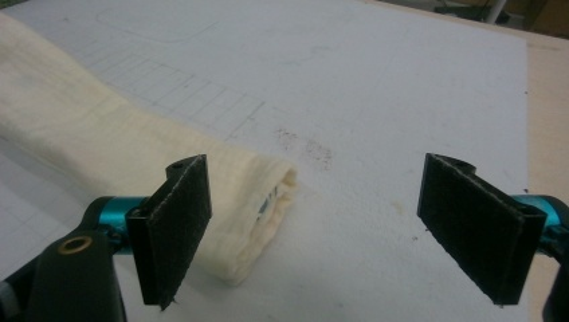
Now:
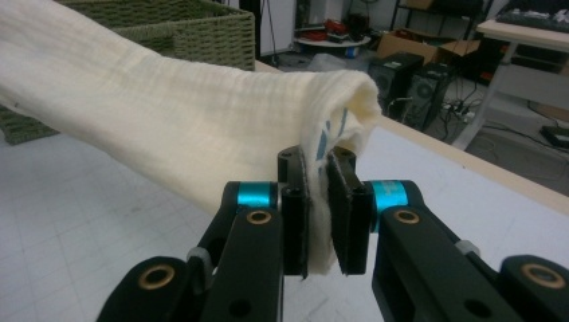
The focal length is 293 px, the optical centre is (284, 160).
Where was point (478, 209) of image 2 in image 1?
[380, 27]
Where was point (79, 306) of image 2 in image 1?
[13, 160]
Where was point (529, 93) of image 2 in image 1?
out of view
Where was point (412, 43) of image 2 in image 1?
out of view
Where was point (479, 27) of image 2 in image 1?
out of view
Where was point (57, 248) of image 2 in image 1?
out of view
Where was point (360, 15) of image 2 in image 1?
out of view
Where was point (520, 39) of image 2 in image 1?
out of view
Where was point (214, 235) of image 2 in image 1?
on the gripper
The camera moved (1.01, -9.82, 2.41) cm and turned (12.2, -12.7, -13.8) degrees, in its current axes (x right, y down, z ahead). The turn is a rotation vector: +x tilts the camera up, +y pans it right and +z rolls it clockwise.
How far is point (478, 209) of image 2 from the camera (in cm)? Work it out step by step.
Same point in image 1: (380, 27)
Lens distortion: small
Corrected for the turn = (380, 27) rotated by (-12.2, 12.7, 13.8) degrees = (473, 121)
Parallax in y = 121 − 209 = -88 px
Pixels from centre = 121 − 160 = -39 px
Depth = (focal length × move down − pixels from centre × move ahead) / parallax = (293 × (-9.82) − (-39) × 2.41) / (-88) = (-2877.26 − (-93.99)) / (-88) = -2783.27 / (-88) = 31.6 cm
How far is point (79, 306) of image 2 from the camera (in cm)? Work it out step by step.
Same point in image 1: (13, 160)
Lens distortion: small
Corrected for the turn = (13, 160) rotated by (-12.2, 12.7, 13.8) degrees = (113, 170)
Parallax in y = 170 − 306 = -136 px
Pixels from centre = 170 − 160 = 10 px
Depth = (focal length × move down − pixels from centre × move ahead) / parallax = (293 × (-9.82) − 10 × 2.41) / (-136) = (-2877.26 − 24.1) / (-136) = -2901.36 / (-136) = 21.3 cm
